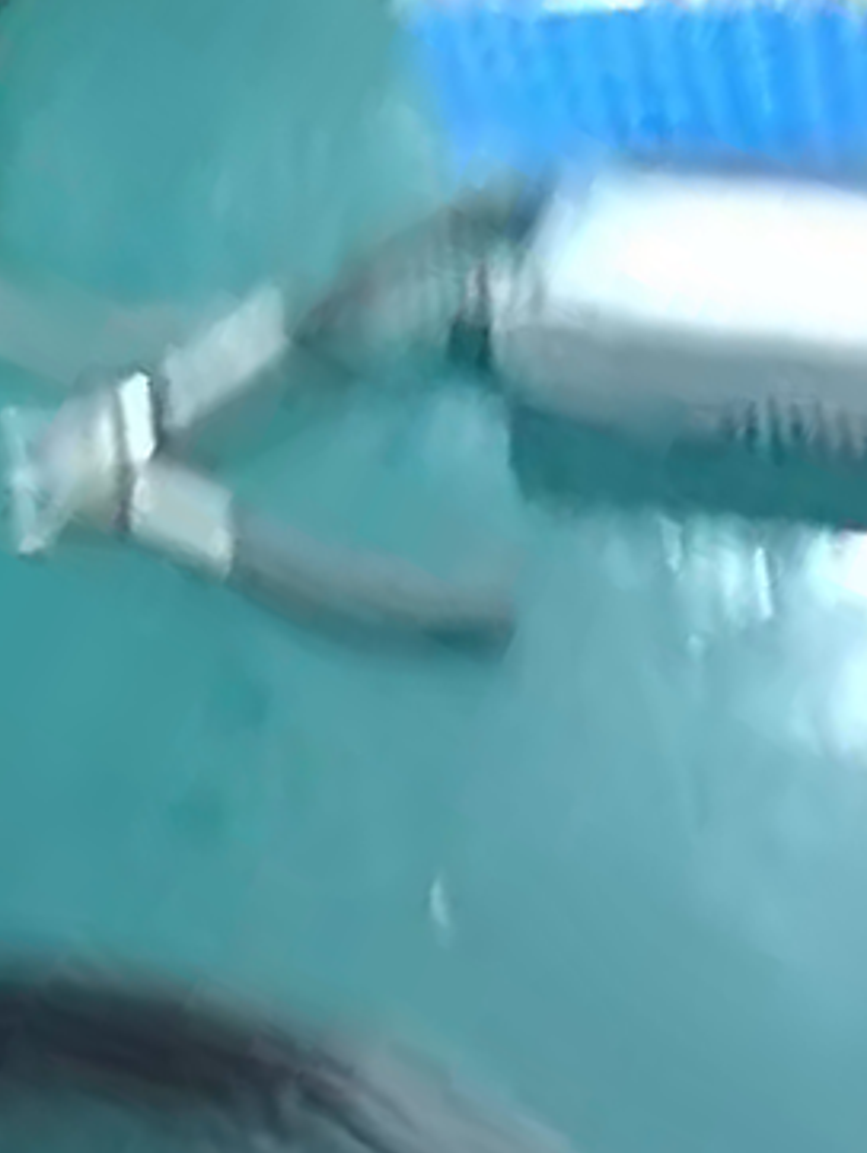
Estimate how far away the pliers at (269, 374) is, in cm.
60.9
